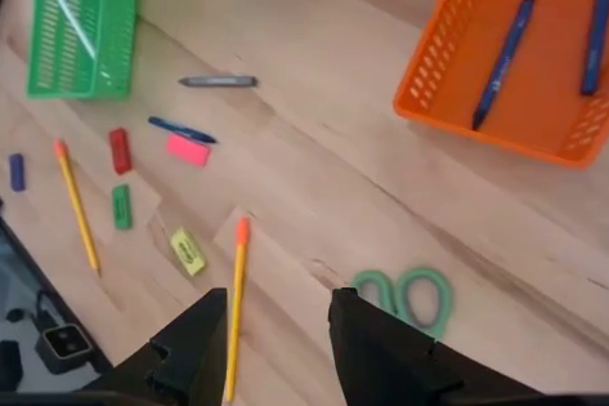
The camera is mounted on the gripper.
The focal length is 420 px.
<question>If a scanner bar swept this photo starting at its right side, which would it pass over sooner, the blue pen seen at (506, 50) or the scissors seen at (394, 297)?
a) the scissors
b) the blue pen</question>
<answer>b</answer>
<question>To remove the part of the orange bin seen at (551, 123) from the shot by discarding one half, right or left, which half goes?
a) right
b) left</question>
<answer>a</answer>
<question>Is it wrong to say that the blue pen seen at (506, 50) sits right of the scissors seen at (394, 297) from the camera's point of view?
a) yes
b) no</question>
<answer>b</answer>
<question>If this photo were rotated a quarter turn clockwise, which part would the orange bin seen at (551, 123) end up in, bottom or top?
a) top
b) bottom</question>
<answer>b</answer>
